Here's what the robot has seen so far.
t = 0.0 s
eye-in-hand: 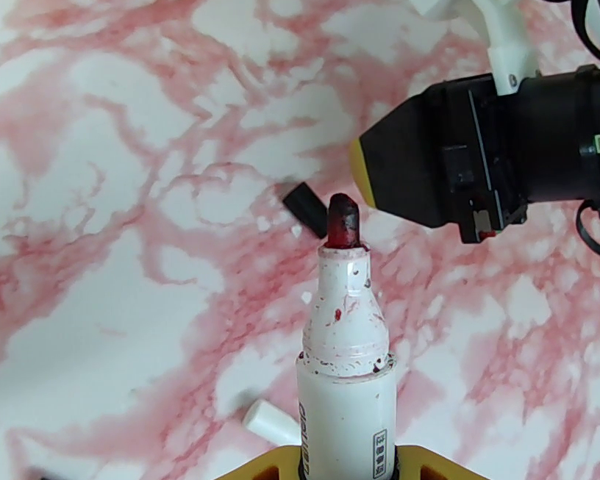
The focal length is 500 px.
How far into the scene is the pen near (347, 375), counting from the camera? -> 0.066 meters
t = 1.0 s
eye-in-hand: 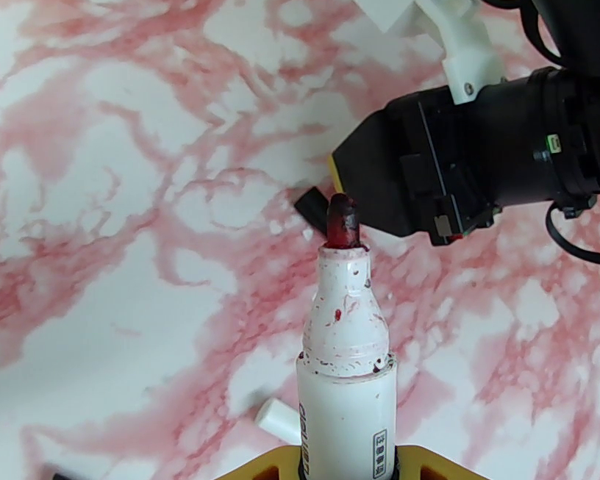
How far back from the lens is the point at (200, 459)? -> 0.217 meters
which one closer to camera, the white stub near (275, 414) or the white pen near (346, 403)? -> the white pen
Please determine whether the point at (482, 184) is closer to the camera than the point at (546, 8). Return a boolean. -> false
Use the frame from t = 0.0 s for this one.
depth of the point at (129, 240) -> 0.234 meters
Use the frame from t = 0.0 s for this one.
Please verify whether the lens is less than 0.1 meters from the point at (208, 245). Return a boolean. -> false
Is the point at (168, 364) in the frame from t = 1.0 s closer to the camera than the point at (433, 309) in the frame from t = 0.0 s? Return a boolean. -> true
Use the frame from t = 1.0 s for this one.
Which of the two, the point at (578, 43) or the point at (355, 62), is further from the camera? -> the point at (355, 62)
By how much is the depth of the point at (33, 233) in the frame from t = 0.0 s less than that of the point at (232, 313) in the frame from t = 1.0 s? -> 0.034 meters
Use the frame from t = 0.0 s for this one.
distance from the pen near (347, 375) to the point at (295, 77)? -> 0.270 meters
